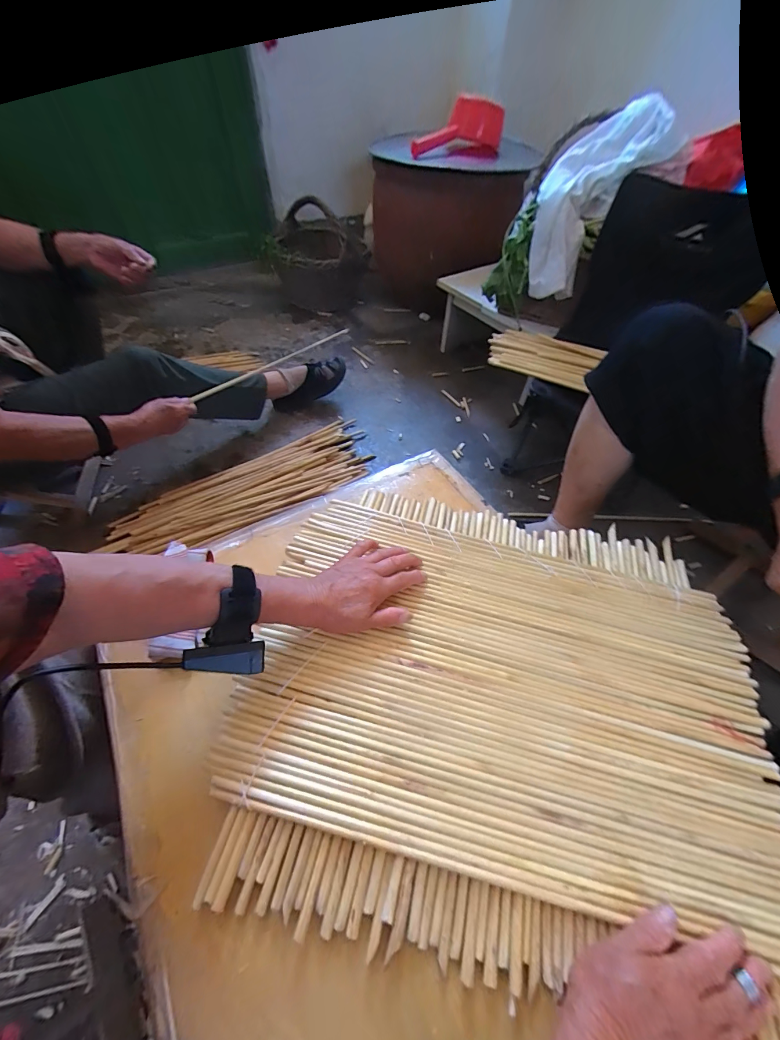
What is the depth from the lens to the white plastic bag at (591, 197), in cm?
74.6
